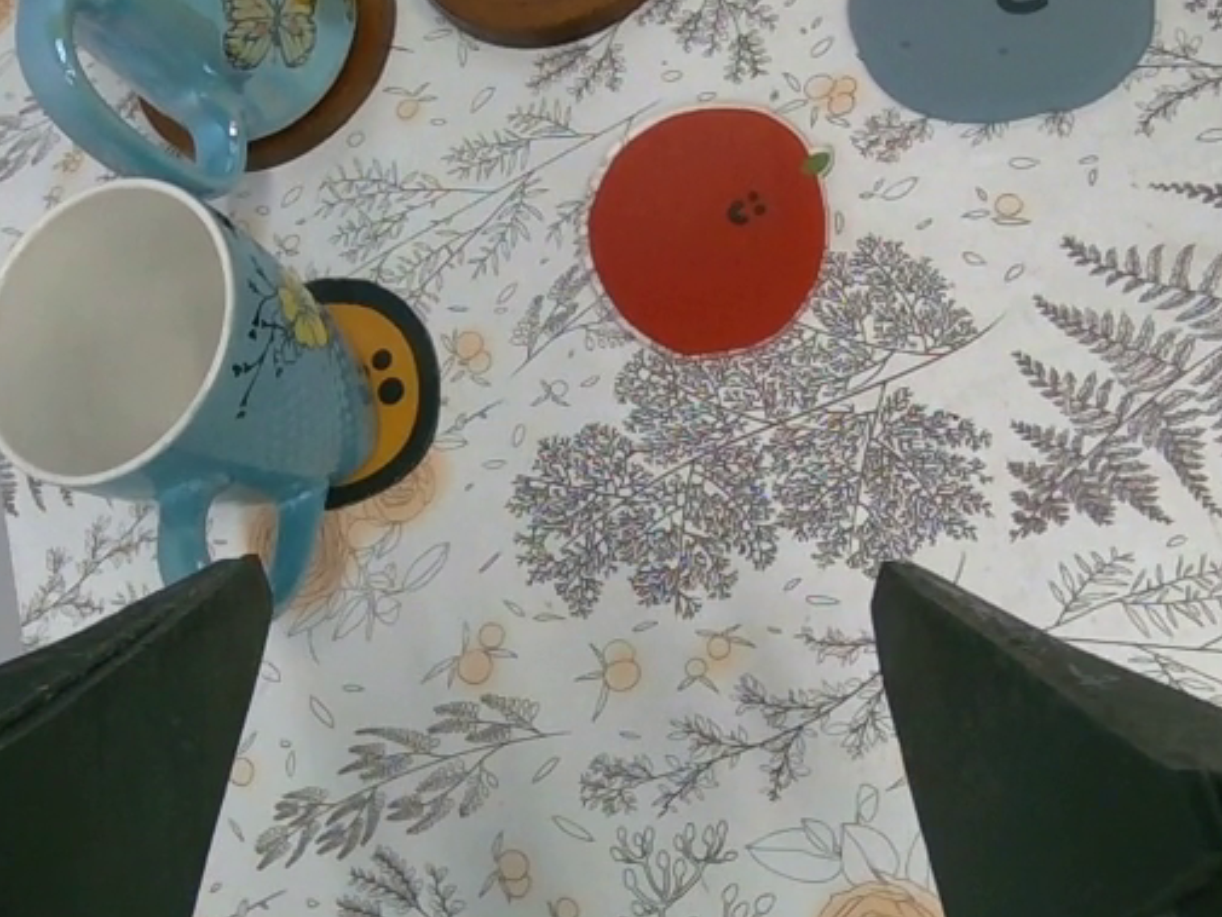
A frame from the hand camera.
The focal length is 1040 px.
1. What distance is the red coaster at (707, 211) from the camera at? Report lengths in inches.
about 13.3 inches
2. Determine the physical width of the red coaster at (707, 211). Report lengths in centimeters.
about 7.8 centimeters
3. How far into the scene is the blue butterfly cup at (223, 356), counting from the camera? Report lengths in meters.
about 0.250 meters
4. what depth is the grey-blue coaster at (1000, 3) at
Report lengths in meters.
about 0.324 meters
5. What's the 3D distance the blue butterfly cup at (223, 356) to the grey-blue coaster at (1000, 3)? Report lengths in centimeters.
about 25.8 centimeters
